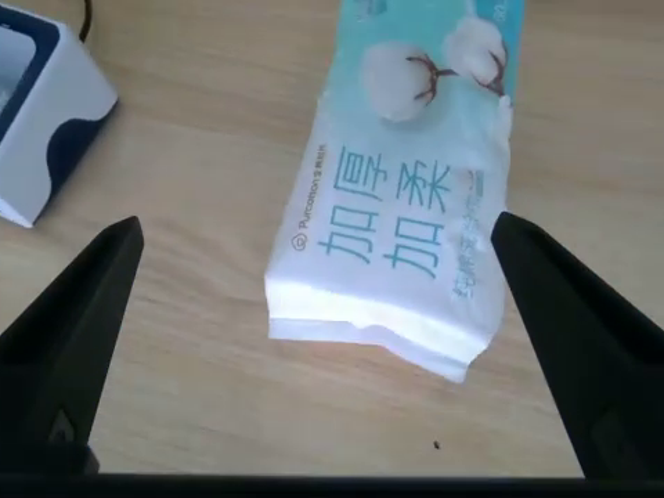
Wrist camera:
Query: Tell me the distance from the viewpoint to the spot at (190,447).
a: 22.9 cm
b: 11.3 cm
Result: a: 22.9 cm
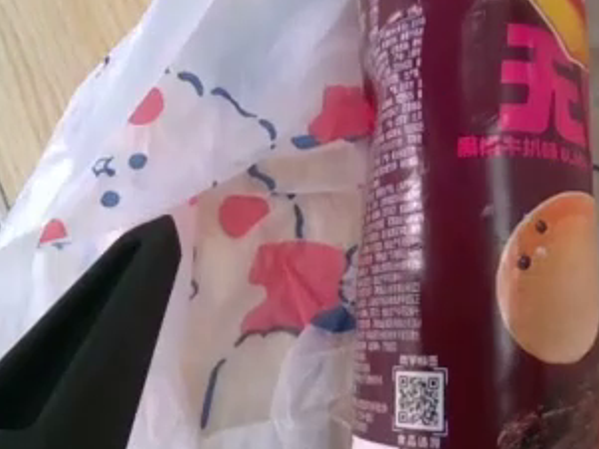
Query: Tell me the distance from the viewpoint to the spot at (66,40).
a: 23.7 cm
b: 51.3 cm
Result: a: 23.7 cm
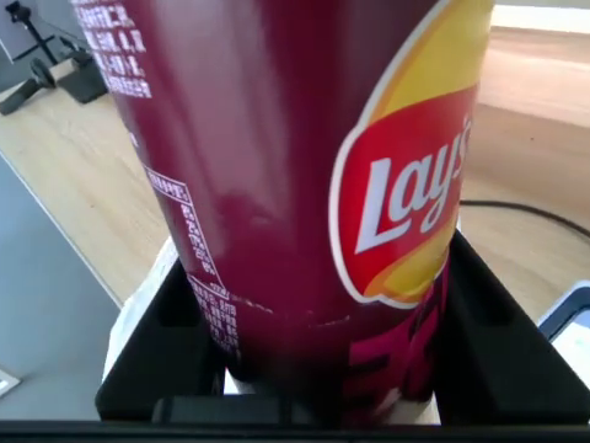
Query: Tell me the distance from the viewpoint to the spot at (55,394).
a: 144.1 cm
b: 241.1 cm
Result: a: 144.1 cm
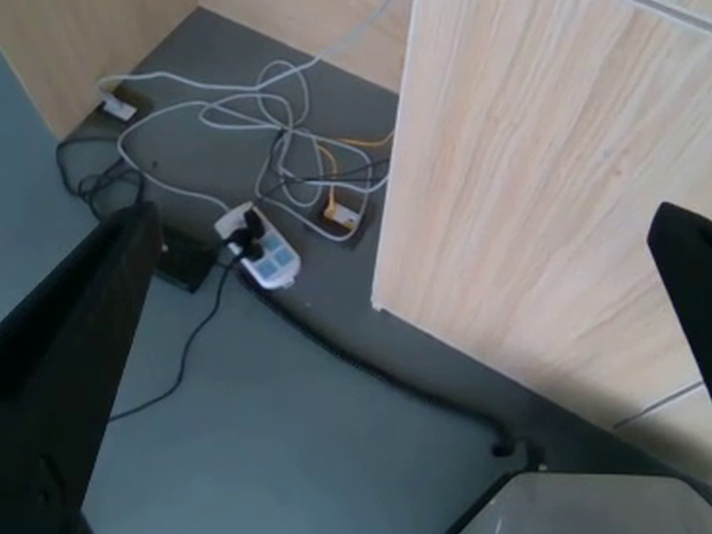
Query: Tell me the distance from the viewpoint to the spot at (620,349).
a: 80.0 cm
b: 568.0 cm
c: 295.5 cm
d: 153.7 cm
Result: a: 80.0 cm
